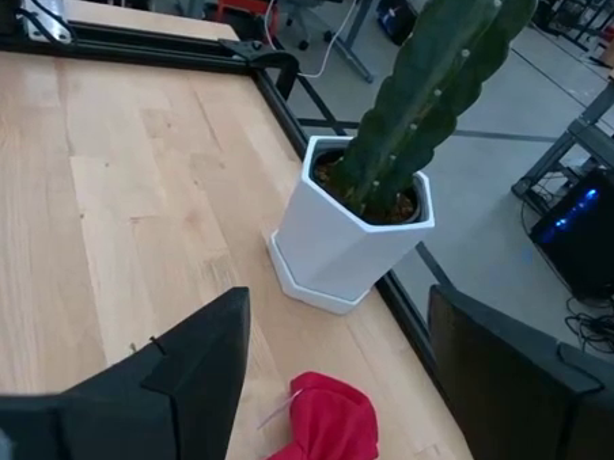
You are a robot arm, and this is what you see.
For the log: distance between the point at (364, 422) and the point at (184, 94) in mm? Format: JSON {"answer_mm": 519}
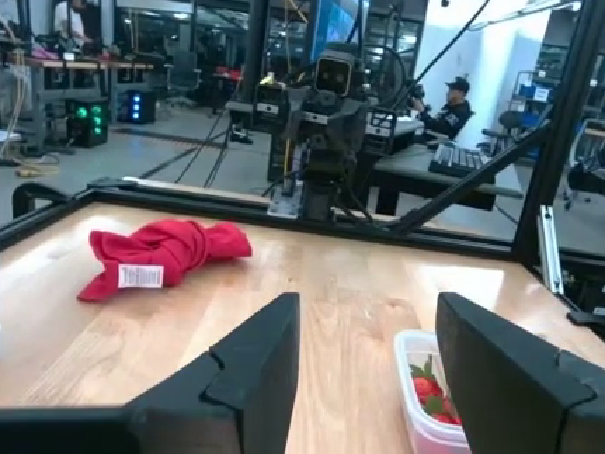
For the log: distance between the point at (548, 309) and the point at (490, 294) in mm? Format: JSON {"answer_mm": 80}
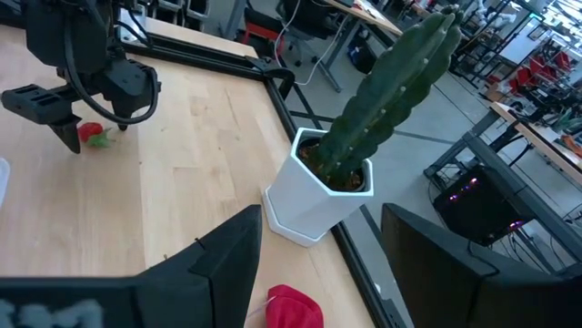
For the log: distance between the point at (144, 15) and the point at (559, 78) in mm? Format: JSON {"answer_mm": 5176}
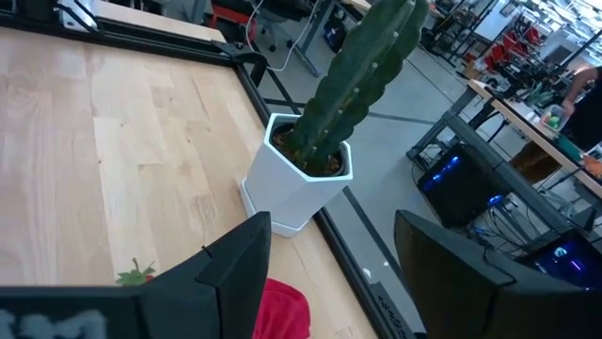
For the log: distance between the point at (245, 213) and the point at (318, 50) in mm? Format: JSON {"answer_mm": 3616}
